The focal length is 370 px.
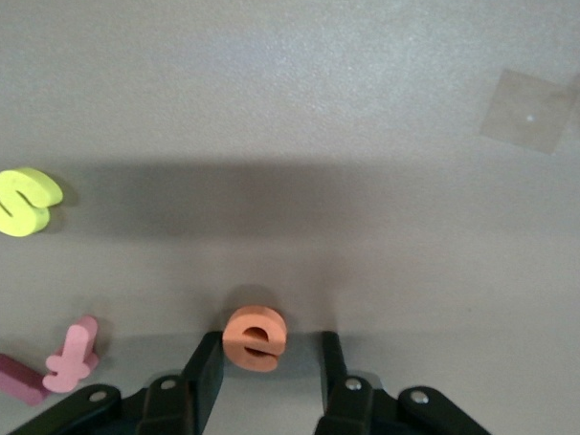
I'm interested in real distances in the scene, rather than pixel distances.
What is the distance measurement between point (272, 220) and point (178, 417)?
0.073m

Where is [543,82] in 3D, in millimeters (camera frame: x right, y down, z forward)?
(91, -49, 131)

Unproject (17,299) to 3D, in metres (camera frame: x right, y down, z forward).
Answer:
(-0.111, 0.034, 0.152)

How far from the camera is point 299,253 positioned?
0.147m

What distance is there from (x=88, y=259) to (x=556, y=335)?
7.75 inches

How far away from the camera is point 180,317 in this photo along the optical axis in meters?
0.154

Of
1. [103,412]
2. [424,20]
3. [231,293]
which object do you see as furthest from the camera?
[231,293]

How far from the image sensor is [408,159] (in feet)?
0.451

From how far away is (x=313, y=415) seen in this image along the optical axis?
16.4cm

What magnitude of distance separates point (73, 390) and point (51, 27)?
0.146 m

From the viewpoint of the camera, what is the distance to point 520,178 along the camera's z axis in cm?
13.9

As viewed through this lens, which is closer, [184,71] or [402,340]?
[184,71]

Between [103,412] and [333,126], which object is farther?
[333,126]

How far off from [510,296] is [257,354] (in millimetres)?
107

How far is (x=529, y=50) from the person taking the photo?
12.8 cm

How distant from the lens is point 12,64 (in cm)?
13.1

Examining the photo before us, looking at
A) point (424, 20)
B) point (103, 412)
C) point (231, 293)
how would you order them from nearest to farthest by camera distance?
point (103, 412) < point (424, 20) < point (231, 293)

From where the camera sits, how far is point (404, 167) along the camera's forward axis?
0.138 meters

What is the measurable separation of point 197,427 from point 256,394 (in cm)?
4.3

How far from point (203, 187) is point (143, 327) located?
6.5 cm

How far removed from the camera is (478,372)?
0.158 meters

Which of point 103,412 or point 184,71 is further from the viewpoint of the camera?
point 184,71

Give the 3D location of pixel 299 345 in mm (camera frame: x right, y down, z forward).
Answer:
(4, 54, 156)
